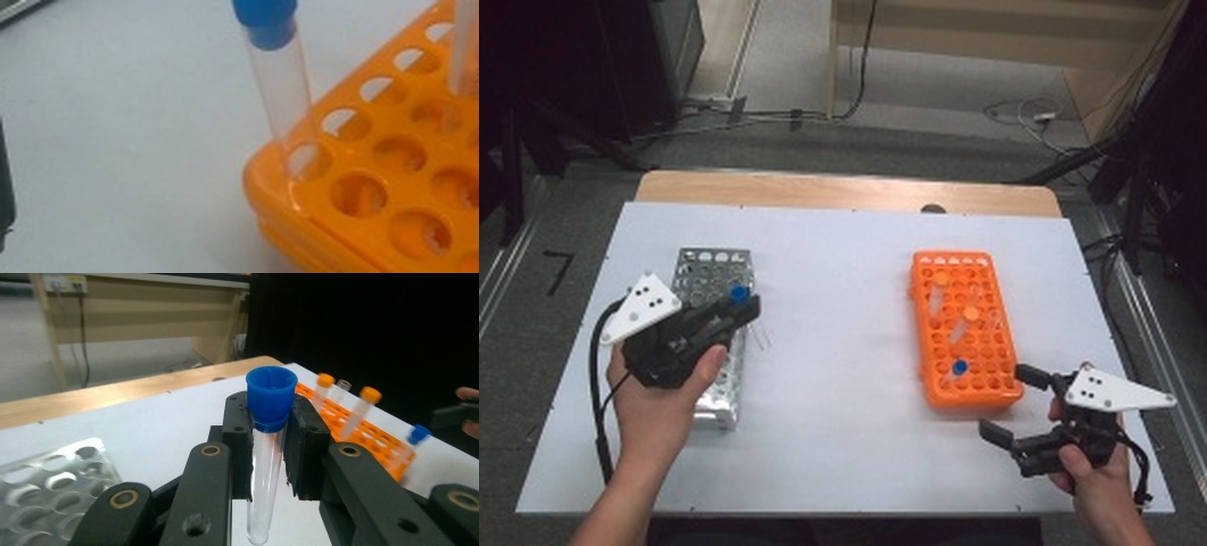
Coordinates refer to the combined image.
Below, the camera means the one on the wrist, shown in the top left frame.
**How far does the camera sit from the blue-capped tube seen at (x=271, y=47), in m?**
0.134 metres

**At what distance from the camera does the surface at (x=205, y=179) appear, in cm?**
24.8 centimetres

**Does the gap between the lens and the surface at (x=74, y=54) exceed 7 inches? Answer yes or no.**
Yes

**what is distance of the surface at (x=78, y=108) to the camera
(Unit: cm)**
29.6 centimetres

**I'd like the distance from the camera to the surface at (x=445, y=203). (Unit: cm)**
16.7 centimetres

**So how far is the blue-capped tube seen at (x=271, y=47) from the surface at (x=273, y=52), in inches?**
0.1 inches

